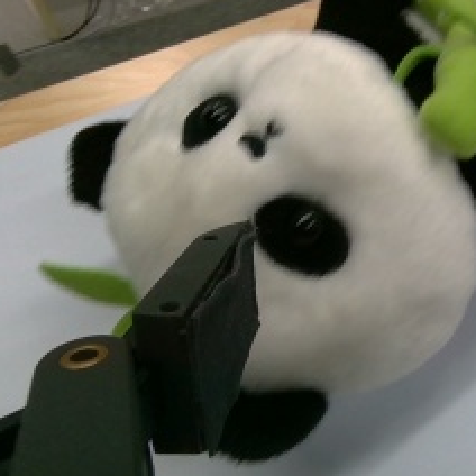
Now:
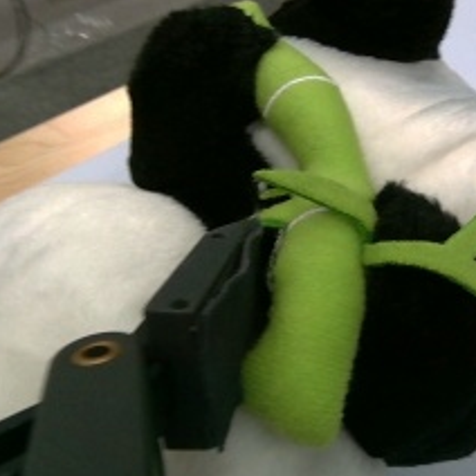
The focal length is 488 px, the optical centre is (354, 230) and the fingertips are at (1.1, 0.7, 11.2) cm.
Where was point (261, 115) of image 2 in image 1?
[415, 1]
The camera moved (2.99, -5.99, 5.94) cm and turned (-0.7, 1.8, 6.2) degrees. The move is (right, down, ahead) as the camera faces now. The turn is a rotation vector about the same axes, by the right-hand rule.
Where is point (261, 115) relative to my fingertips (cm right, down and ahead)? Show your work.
Same point in image 1: (415, 1)
Lens distortion: small
Without the rotation = (415, 1) rotated by (0.7, -1.8, -6.2) degrees = (374, -10)
Disparity in y = -10 − 115 = -125 px
Pixels from centre = -10 − 230 = -240 px
Depth = (focal length × move down − pixels from centre × move ahead) / disparity = (488 × (-5.99) − (-240) × 5.94) / (-125) = (-2923.12 − (-1425.6)) / (-125) = -1497.52 / (-125) = 12.0 cm
Right of the camera = (x − centre x) × depth / focal length = (261 − 354) × 12.0 / 488 = -2.3 cm
Down from the camera = (y − centre y) × depth / focal length = (115 − 230) × 12.0 / 488 = -2.8 cm
Offset = (right, down, depth) − fingertips = (-2.3, -2.8, 12.0) − (1.1, 0.7, 11.2) = (-3.4, -3.5, 0.8) cm
Would the fingertips close on that exact spot? no
